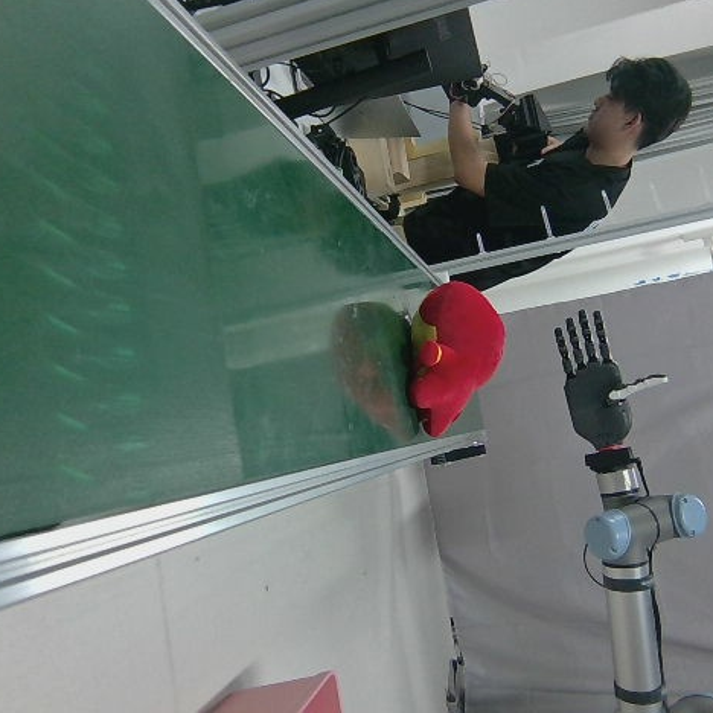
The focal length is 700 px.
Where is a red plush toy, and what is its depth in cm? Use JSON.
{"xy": [442, 369], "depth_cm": 83.0}
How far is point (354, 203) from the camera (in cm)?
71.7
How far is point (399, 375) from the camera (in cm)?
77.7
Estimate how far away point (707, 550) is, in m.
1.578
